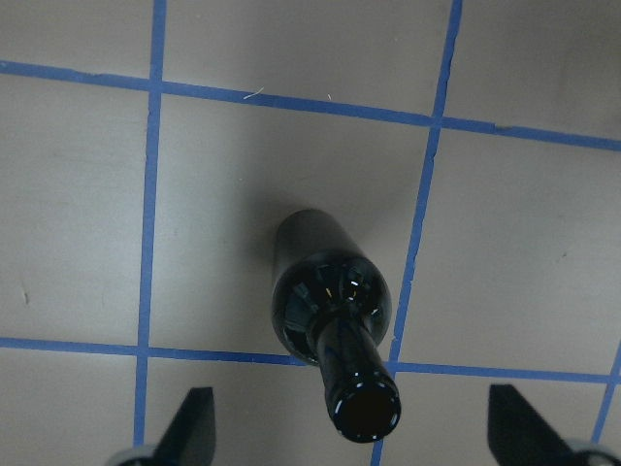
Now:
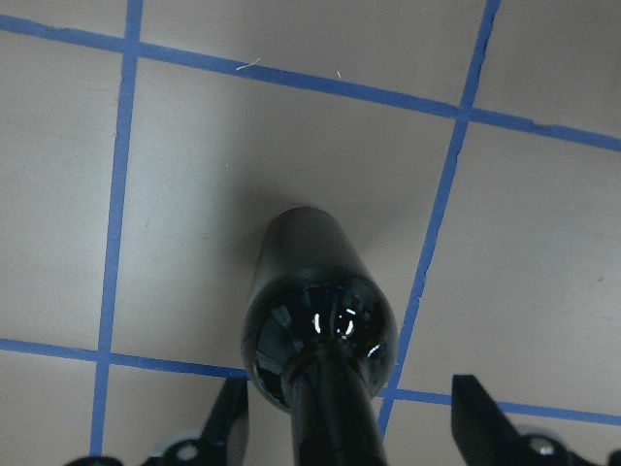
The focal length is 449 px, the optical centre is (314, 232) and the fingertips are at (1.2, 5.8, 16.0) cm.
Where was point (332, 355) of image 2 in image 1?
[342, 311]
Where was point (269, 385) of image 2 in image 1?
[297, 344]
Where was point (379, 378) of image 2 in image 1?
[380, 335]
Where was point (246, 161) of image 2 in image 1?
[257, 174]
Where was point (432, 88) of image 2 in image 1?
[408, 103]
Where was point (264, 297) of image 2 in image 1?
[285, 279]
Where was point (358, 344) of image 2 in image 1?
[363, 304]
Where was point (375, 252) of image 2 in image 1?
[371, 245]
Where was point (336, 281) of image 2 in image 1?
[341, 261]
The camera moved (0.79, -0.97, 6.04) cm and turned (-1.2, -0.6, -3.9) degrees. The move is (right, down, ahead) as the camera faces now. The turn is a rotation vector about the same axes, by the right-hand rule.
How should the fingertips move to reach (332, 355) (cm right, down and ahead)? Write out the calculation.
Match in image 1: (342, 311)
Lens distortion: small
Corrected for the turn = (342, 311) rotated by (1.2, 0.6, 3.9) degrees = (342, 303)
Disparity in y = 303 - 355 = -52 px
Pixels from centre = 303 - 232 = 71 px
Depth = (focal length * move down - pixels from centre * move ahead) / disparity = (449 * (-0.97) - 71 * 6.04) / (-52) = (-435.53 - 428.84) / (-52) = -864.37 / (-52) = 16.6 cm
Right of the camera = (x - centre x) * depth / focal length = (332 - 314) * 16.6 / 449 = 0.7 cm
Down from the camera = (y - centre y) * depth / focal length = (355 - 232) * 16.6 / 449 = 4.5 cm
Offset = (right, down, depth) - fingertips = (0.7, 4.5, 16.6) - (1.2, 5.8, 16.0) = (-0.5, -1.3, 0.6) cm
Would closing now pinch that exact spot? maybe
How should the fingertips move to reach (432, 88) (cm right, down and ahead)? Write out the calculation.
Match in image 1: (408, 103)
Lens distortion: small
Corrected for the turn = (408, 103) rotated by (1.2, 0.6, 3.9) degrees = (422, 99)
Disparity in y = 99 - 88 = 11 px
Pixels from centre = 99 - 232 = -133 px
Depth = (focal length * move down - pixels from centre * move ahead) / disparity = (449 * (-0.97) - (-133) * 6.04) / 11 = (-435.53 - (-803.32)) / 11 = 367.79 / 11 = 33.4 cm
Right of the camera = (x - centre x) * depth / focal length = (432 - 314) * 33.4 / 449 = 8.8 cm
Down from the camera = (y - centre y) * depth / focal length = (88 - 232) * 33.4 / 449 = -10.7 cm
Offset = (right, down, depth) - fingertips = (8.8, -10.7, 33.4) - (1.2, 5.8, 16.0) = (7.6, -16.5, 17.4) cm
Would closing now pinch that exact spot? no
